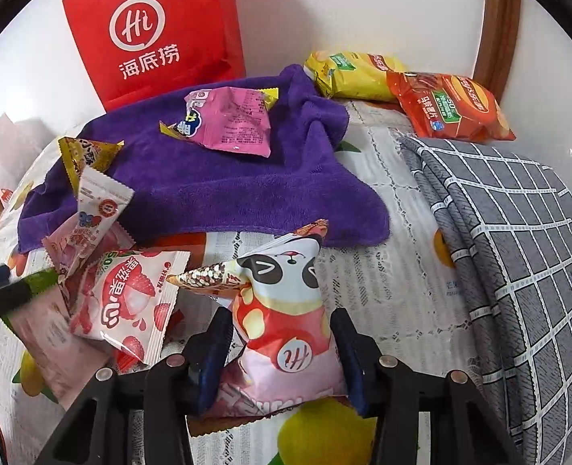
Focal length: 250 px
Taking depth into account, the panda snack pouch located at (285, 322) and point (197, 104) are 20.5 centimeters apart.
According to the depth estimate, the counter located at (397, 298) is 13.8 centimeters from the camera.
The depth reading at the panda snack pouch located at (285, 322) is 7.5 centimeters.
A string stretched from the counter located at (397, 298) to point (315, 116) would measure 15.5 centimeters.
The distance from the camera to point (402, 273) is 14.7 centimeters.
